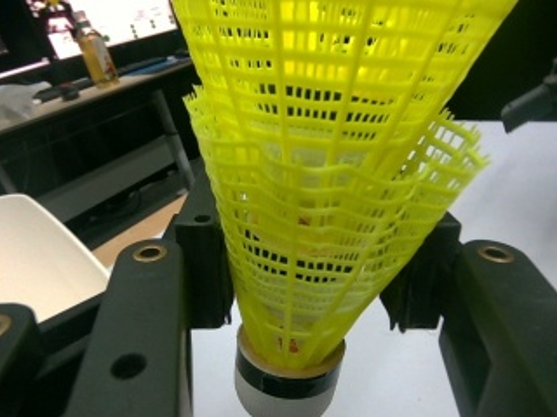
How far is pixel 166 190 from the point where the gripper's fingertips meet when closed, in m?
2.236

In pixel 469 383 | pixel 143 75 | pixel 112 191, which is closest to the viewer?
pixel 469 383

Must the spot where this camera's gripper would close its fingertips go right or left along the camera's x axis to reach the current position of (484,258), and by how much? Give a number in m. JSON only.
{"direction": "right", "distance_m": 0.038}

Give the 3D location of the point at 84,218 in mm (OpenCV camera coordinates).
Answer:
(-948, 47, 1829)

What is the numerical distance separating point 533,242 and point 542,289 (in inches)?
12.17

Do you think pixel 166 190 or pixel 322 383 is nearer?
pixel 322 383

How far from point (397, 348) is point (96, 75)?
1368 millimetres

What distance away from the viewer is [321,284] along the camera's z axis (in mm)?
74

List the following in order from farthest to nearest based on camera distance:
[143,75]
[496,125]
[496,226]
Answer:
1. [143,75]
2. [496,125]
3. [496,226]

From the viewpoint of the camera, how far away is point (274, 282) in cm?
7.6

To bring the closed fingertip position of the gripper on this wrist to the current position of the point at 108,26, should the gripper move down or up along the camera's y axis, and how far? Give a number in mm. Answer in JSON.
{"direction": "up", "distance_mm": 776}

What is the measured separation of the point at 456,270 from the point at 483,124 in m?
0.569

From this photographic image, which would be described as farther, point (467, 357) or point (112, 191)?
point (112, 191)

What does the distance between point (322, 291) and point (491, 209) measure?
0.364m

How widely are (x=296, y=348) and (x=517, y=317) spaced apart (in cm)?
4.5

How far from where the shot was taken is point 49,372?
0.201 ft

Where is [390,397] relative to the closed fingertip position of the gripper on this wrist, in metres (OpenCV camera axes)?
(0.066, 0.122, 0.127)

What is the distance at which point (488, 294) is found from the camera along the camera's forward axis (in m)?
0.066

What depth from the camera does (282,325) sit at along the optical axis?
83 mm

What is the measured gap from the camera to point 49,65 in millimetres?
1482

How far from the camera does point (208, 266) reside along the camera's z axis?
3.32 inches

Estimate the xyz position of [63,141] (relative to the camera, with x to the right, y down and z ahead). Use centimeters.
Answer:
(-92.9, -29.0, 161.6)

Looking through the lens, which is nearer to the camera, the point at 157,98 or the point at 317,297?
the point at 317,297

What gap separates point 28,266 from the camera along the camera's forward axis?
28.5 centimetres

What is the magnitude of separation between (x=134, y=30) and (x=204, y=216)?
1898mm

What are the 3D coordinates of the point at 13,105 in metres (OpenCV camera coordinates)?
(-0.766, -0.299, 1.074)

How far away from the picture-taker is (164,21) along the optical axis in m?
1.783
